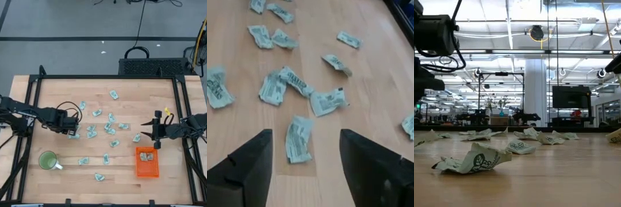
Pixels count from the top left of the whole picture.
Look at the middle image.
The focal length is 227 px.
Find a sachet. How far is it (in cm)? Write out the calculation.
Location: (298, 140)
Endpoints: (298, 116), (298, 162)
Span in the image = 162 - 116 = 46 px
True span ~ 5.4 cm
Distance = focal length * true span / span in the image = 227 * 5.4 / 46 = 26.6 cm
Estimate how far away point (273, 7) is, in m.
0.427
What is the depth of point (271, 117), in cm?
27.6
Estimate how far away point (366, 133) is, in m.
0.314
